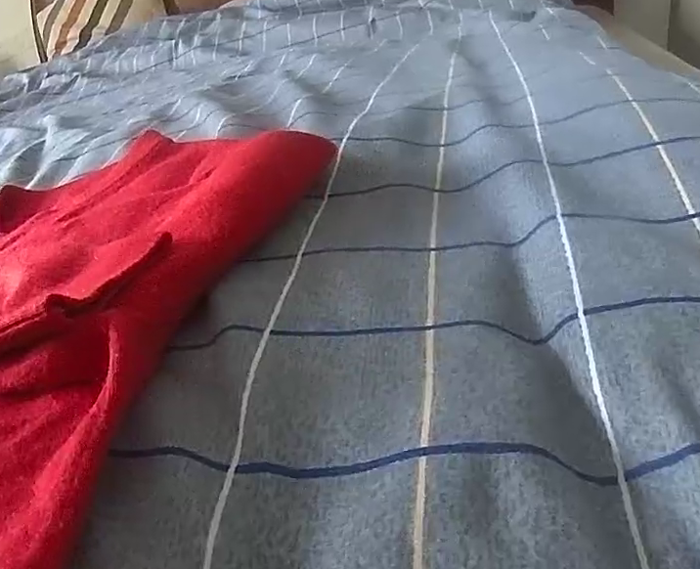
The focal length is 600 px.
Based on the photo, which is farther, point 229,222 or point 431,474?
point 229,222

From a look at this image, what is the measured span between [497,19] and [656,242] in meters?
0.738

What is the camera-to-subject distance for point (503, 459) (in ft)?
0.390

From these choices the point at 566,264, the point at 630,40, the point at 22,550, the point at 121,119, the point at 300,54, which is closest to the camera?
the point at 22,550

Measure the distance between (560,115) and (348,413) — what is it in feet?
0.690

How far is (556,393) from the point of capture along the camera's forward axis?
135 mm

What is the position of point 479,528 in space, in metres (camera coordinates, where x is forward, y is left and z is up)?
(0.105, -0.024, -0.046)

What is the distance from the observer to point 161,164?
1.046 ft

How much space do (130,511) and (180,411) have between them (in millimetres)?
34

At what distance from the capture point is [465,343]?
0.157 m

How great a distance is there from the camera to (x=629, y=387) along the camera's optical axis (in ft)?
0.427

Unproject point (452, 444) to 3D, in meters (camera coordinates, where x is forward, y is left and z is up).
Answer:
(0.125, -0.022, -0.034)

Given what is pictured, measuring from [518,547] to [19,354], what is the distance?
6.09 inches

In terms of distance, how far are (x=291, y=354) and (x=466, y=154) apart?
148 mm

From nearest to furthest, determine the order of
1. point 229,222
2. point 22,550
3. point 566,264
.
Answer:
point 22,550 → point 566,264 → point 229,222

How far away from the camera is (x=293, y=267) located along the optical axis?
0.214m

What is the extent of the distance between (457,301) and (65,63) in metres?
1.409

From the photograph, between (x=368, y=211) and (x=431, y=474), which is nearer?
(x=431, y=474)

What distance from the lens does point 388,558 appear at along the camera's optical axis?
10.2cm

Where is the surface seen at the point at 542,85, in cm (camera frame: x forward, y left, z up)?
(33.7, -10.5, 12.4)

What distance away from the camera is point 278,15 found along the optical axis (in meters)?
1.169

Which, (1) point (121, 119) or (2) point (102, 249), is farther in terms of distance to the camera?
(1) point (121, 119)

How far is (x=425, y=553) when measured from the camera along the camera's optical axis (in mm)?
102
